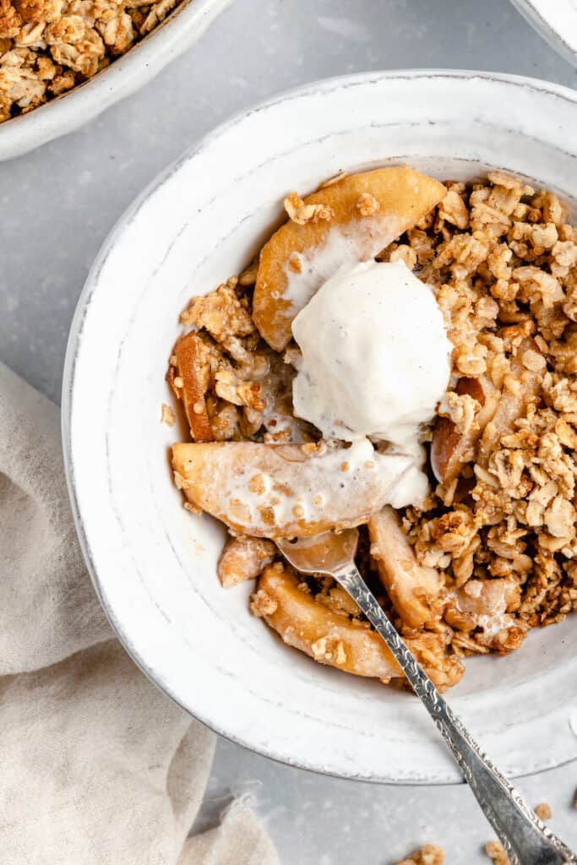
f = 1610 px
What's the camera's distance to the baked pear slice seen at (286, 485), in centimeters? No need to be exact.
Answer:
47 centimeters.
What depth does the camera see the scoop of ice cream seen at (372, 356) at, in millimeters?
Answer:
455 millimeters.
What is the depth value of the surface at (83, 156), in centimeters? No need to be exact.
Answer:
52 centimeters.
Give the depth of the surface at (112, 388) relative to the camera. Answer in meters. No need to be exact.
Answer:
0.45 meters.
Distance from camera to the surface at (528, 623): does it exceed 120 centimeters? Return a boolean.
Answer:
False
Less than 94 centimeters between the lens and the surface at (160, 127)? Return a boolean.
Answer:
True
